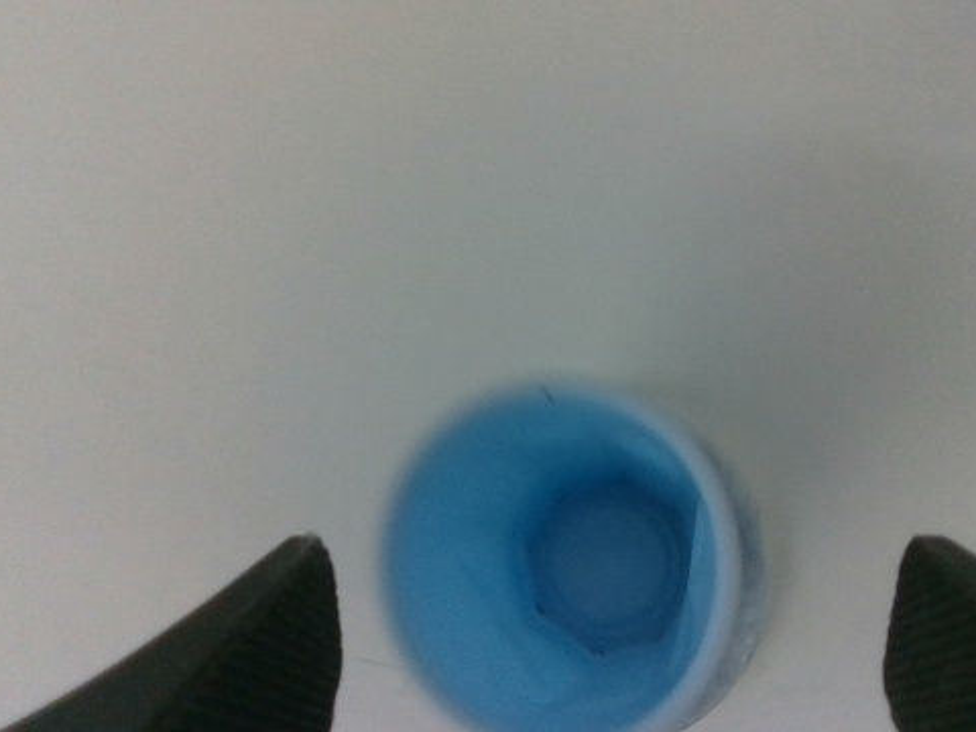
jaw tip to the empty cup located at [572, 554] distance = 5.2 inches.
